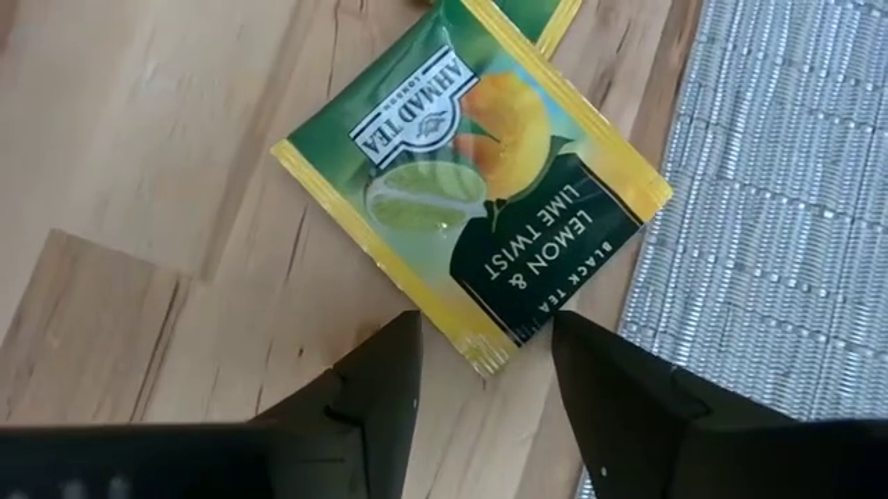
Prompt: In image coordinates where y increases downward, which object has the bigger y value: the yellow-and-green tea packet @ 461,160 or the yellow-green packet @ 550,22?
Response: The yellow-and-green tea packet.

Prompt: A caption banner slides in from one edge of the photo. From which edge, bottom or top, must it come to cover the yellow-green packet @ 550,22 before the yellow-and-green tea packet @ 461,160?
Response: Top.

